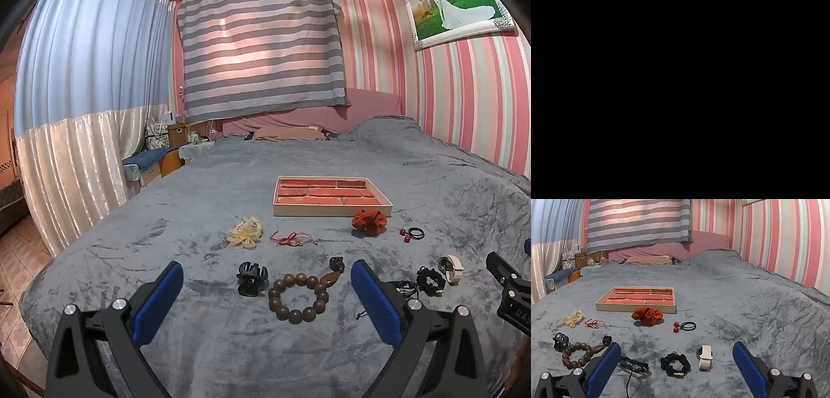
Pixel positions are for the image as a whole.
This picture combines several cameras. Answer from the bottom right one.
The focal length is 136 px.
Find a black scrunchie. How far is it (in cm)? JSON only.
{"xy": [675, 364], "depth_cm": 29.7}
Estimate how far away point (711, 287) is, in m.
0.88
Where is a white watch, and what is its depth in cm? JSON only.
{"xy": [705, 357], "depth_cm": 28.1}
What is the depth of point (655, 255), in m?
2.00
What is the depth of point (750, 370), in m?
0.08
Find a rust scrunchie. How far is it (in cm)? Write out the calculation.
Location: (647, 315)
Edge pixels: (632, 313), (661, 319)
Span in pixels = sqrt((661 - 632)^2 + (319 - 313)^2) = 30 px
Actual span ≈ 9.6 cm
Depth = focal length * actual span / span in pixels = 136 * 9.6 / 30 = 43.5 cm
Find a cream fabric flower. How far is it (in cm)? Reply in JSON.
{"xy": [574, 318], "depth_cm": 38.6}
